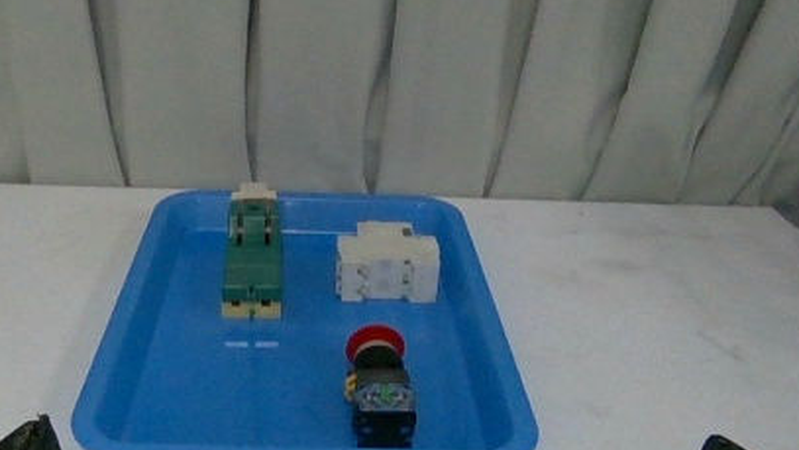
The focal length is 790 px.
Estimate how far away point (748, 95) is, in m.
0.681
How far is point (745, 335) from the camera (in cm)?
58.2
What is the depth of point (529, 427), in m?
0.441
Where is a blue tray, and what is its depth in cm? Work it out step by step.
Position in the image: (191, 388)
Edges: (109, 327), (505, 338)
Size in the image = sqrt((505 - 109)**2 + (338 - 327)**2) = 396 px
Real size ~ 25.9 cm
Distance = focal length * real size / size in the image = 790 * 25.9 / 396 = 51.7 cm
